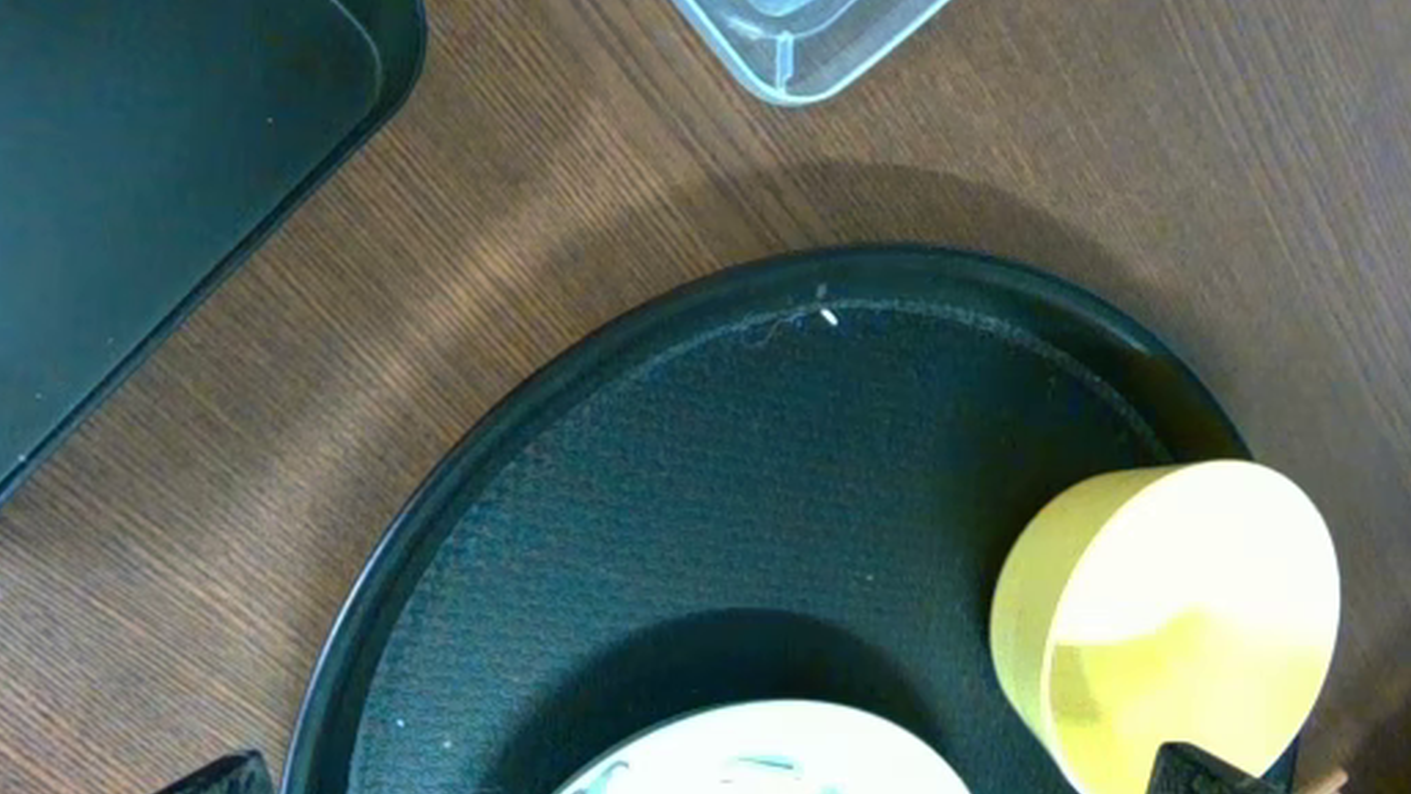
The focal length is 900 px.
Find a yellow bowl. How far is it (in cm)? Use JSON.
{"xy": [1165, 605], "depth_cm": 32.5}
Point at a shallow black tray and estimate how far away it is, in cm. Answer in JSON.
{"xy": [91, 133], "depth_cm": 20.8}
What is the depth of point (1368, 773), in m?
0.401
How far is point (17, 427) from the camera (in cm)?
21.3
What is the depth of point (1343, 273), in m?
0.348
